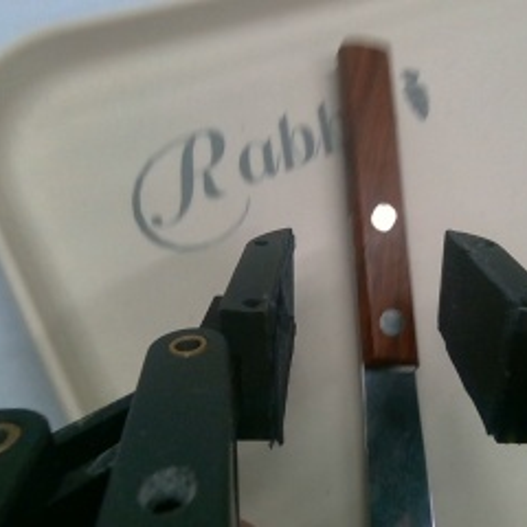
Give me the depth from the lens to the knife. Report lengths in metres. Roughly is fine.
about 0.11 m
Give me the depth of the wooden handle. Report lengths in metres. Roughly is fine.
about 0.14 m
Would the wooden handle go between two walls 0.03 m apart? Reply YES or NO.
YES
